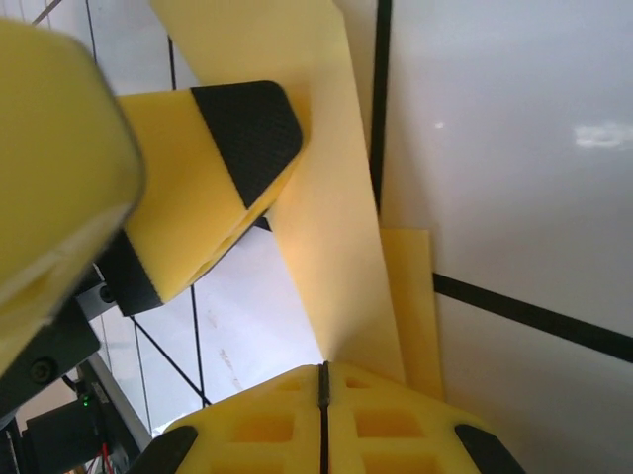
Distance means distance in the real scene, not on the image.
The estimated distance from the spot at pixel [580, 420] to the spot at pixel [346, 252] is 5.3 cm.
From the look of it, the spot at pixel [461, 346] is 7.6 cm from the camera.
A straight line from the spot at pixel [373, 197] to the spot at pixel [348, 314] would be 3.0 cm long.
